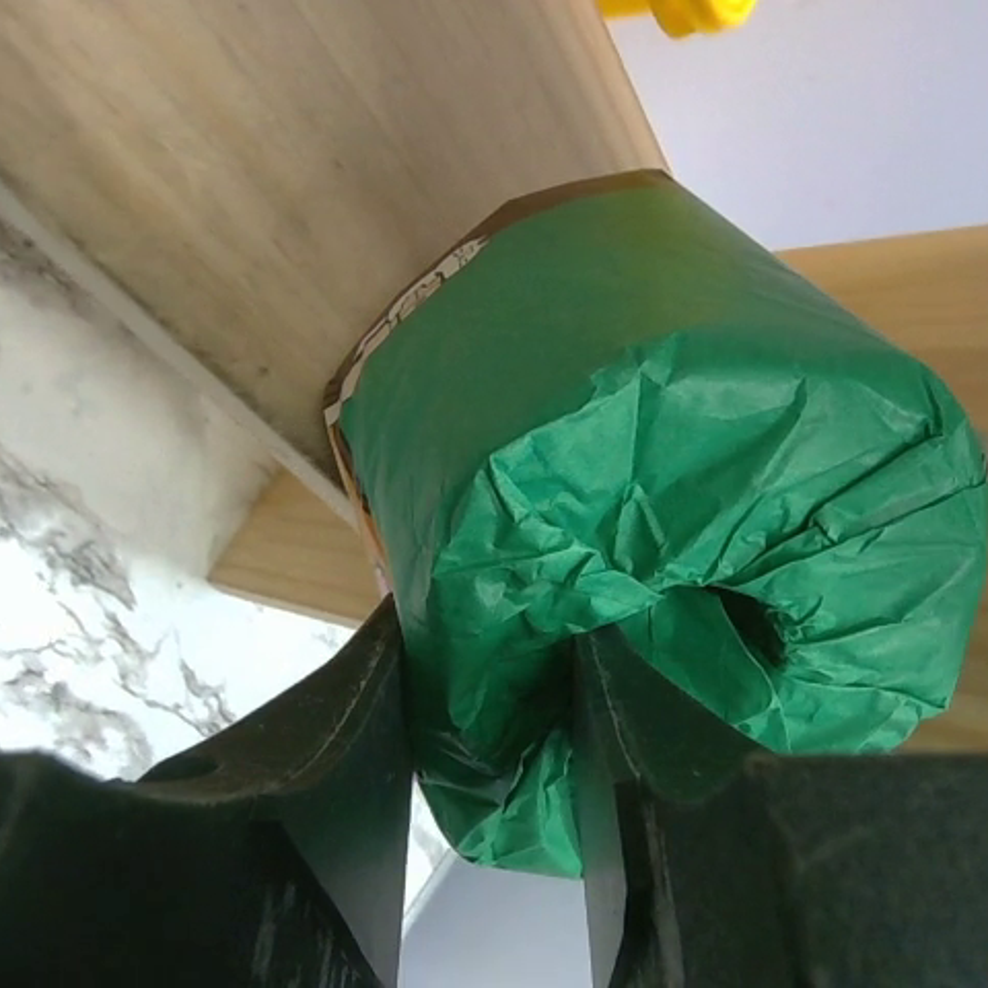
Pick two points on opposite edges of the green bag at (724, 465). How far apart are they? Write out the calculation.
True size ~ 8.6 cm
Edges: (396, 598), (938, 380)
Apparent size = sqrt((938 - 396)**2 + (598 - 380)**2) = 584 px
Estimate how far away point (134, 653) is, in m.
0.387
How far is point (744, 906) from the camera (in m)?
0.036
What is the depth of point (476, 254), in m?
0.168
